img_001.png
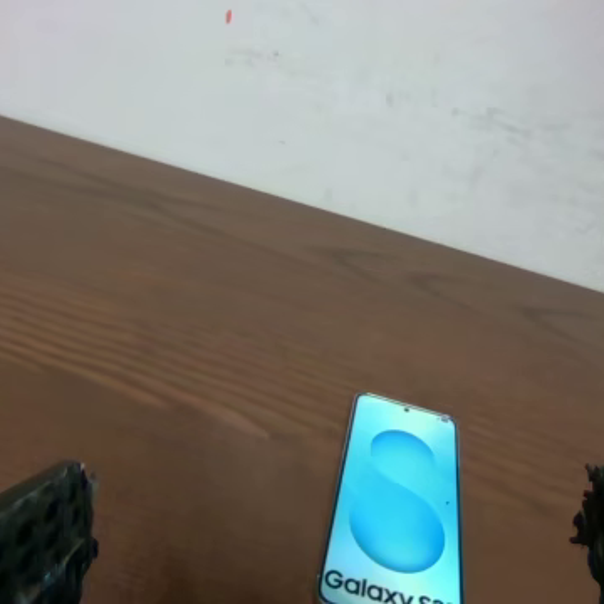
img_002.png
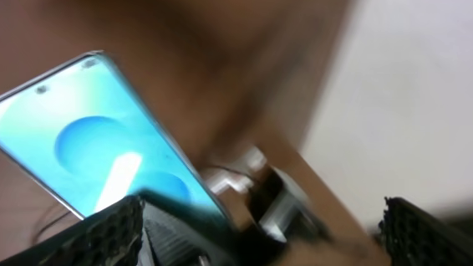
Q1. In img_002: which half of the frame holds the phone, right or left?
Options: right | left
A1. left

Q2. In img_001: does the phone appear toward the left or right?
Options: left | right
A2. right

